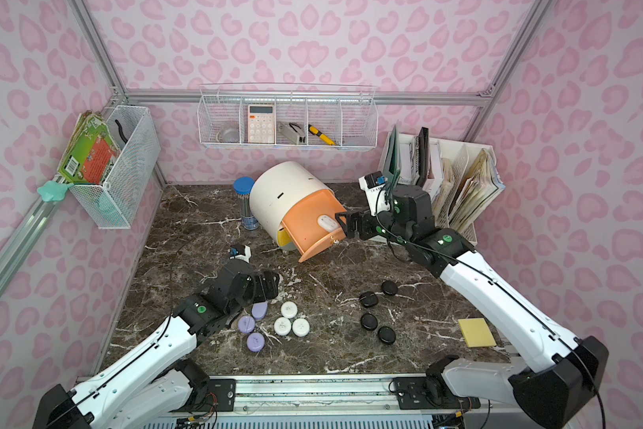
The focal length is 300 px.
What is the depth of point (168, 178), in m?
1.268
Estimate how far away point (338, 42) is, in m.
0.869
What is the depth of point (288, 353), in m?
0.814
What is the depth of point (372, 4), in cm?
79.7
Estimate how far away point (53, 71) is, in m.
0.713
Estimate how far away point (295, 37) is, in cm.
85.4
